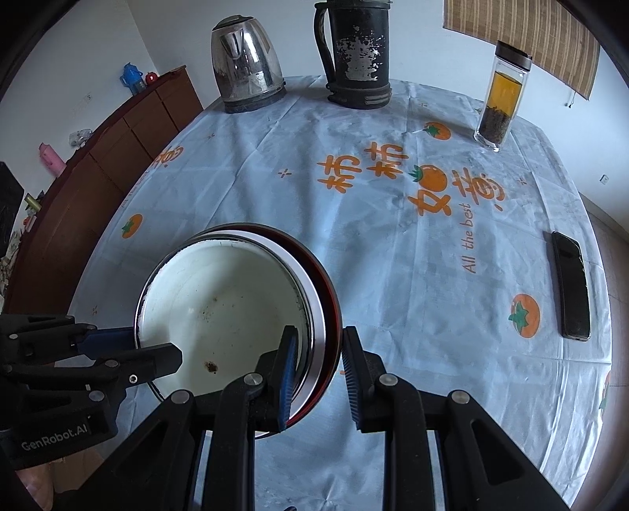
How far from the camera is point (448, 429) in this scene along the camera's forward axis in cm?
5.7

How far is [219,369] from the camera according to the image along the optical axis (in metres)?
0.153

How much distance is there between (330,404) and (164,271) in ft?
0.577

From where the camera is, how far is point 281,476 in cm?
16.7

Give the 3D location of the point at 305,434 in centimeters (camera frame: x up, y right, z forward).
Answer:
(-15.1, -1.1, 18.6)

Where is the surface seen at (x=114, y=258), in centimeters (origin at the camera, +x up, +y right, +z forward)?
(2.2, -36.0, 31.6)

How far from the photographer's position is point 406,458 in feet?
0.143

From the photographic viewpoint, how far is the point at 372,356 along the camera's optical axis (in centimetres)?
10.0

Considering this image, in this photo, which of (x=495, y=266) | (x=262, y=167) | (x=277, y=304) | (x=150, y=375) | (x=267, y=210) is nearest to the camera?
(x=150, y=375)

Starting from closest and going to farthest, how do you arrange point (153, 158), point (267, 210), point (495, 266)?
point (495, 266), point (267, 210), point (153, 158)

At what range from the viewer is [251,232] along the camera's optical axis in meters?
0.137

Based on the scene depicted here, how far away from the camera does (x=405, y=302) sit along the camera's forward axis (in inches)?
9.11

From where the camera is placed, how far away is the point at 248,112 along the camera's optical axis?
0.456m

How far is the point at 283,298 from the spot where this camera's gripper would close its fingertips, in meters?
0.030

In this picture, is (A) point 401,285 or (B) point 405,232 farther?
(B) point 405,232

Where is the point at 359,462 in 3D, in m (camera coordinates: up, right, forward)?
(-0.177, 0.039, 0.168)

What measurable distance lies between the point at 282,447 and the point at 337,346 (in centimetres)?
15.2

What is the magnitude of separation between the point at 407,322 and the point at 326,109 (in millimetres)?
433

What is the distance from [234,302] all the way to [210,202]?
235 millimetres

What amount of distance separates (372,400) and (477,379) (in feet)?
0.634

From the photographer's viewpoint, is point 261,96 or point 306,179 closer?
point 306,179

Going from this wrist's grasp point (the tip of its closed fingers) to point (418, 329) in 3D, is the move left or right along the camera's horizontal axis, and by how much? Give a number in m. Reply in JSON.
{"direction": "right", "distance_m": 0.099}

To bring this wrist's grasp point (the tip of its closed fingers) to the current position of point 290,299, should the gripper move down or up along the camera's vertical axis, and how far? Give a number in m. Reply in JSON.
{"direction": "up", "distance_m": 0.021}

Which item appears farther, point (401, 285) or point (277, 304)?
point (401, 285)

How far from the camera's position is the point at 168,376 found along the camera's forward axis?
0.411 feet

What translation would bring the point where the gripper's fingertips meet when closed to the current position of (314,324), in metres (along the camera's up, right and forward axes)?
(0.011, -0.002, -0.016)

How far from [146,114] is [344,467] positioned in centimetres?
241.2
